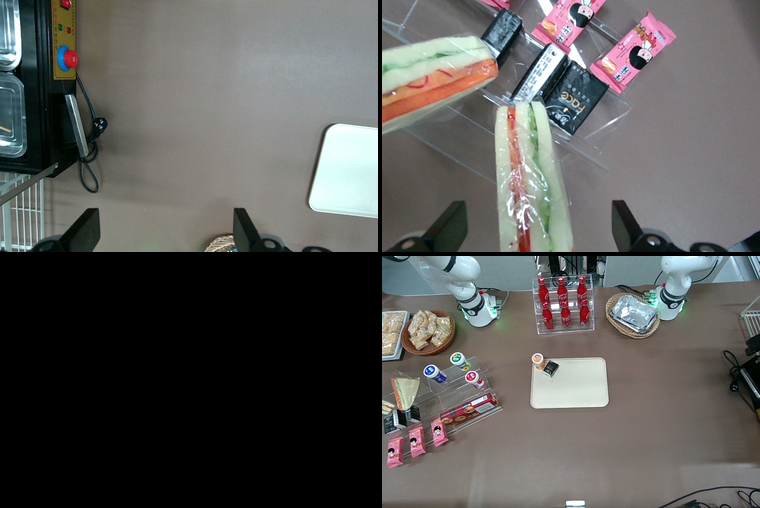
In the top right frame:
Tell me which way, left or right, the TCP should go for the orange wedge at (416, 100). left
Gripper-to-sandwich at (529, 204) alignment offset, please. Answer in meters. Leave out the unit. Use signs: + is right and up. [-0.010, -0.015]
What up/down adjustment of the end effector, in its own frame, centers it on the orange wedge at (416, 100) (meters)? Leave out the unit. Positive means up. +0.062
Along the line the hand is pointing, how far ahead of the fingertips does the sandwich at (529, 204) lie (meters)? Leave out the unit. 0.027
